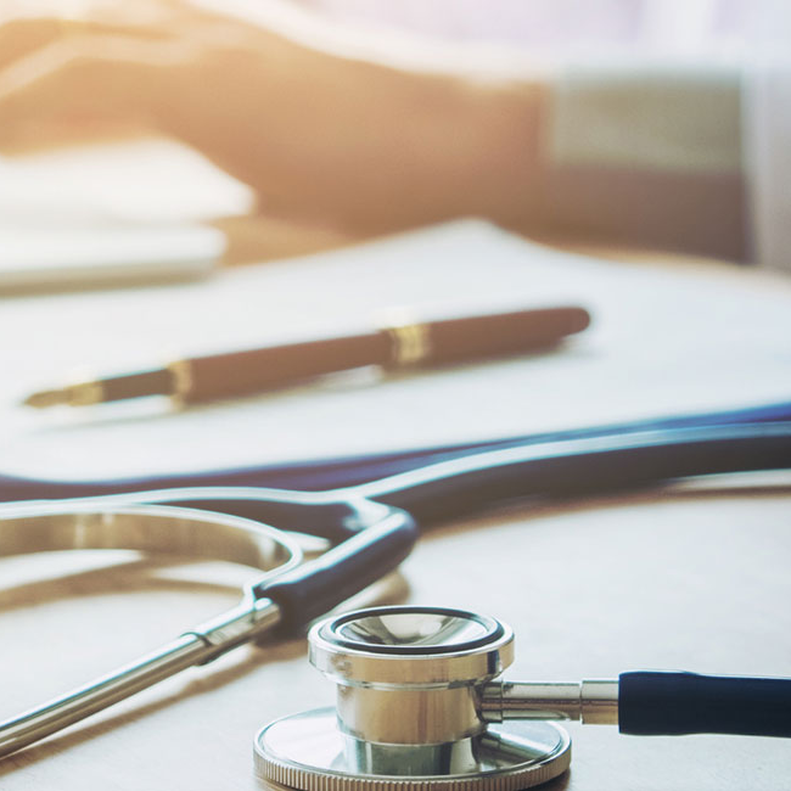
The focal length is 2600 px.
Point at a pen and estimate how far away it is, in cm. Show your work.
Location: (331, 358)
Edge pixels: (28, 399), (589, 320)
Size in the image = √((589 - 28)² + (399 - 320)²) = 567 px
Physical size ≈ 12.3 cm
Depth = focal length × physical size / size in the image = 2600 × 12.3 / 567 = 56.4 cm
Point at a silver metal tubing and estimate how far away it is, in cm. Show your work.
Location: (554, 701)
Edge pixels: (478, 701), (618, 701)
Size in the image = 618 - 478 = 140 px
Physical size ≈ 1.9 cm
Depth = focal length × physical size / size in the image = 2600 × 1.9 / 140 = 35.3 cm
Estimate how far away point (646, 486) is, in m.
0.480
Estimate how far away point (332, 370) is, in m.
0.559
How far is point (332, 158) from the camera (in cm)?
82.8
